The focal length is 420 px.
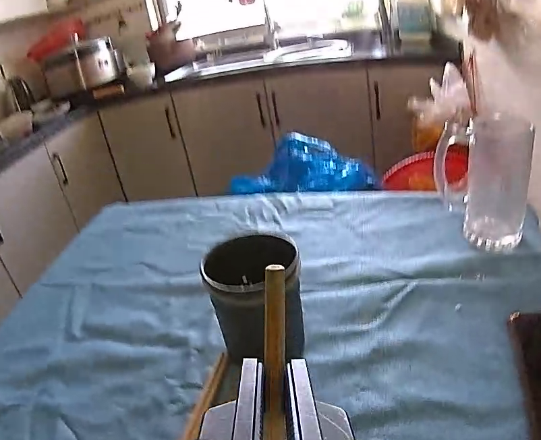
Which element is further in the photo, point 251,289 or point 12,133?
point 12,133

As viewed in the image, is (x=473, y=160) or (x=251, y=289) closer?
(x=251, y=289)

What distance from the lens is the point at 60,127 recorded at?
140.2 centimetres

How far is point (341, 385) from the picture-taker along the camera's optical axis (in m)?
0.337

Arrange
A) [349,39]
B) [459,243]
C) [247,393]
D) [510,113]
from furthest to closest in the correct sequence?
[349,39] → [510,113] → [459,243] → [247,393]

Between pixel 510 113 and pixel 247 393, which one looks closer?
pixel 247 393

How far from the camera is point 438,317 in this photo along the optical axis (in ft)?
1.265

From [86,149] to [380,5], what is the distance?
1.408 metres

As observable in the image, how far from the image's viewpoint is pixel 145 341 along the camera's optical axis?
41.6 cm

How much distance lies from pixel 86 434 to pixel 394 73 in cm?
139.6

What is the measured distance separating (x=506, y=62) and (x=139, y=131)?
137.2 centimetres

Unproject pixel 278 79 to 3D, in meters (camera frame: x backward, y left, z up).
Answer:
(-1.448, -0.029, 0.512)

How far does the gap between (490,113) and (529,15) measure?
573 millimetres

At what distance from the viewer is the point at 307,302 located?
1.431 feet

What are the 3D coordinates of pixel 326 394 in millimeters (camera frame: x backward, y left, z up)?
(-330, -48, -148)

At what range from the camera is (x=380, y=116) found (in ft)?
4.729

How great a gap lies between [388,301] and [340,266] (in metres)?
0.083

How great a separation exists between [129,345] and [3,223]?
1.001 m

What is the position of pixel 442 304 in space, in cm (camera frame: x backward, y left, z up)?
(-40.0, -18.0, -8.4)

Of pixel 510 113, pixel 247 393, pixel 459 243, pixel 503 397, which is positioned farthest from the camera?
pixel 510 113

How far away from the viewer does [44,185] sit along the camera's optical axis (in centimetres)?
132.1

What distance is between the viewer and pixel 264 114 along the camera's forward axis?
1.522 meters

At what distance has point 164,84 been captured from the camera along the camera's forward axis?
1.539m
